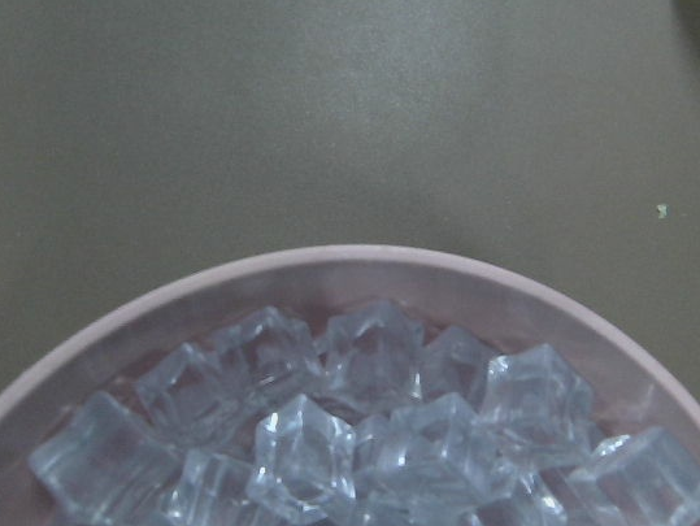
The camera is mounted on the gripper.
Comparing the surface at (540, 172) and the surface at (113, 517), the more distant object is the surface at (540, 172).
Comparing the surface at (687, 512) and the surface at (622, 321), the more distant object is the surface at (622, 321).
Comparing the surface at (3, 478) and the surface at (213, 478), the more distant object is the surface at (213, 478).
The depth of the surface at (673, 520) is 0.15m.
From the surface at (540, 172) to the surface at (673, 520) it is 0.14m.
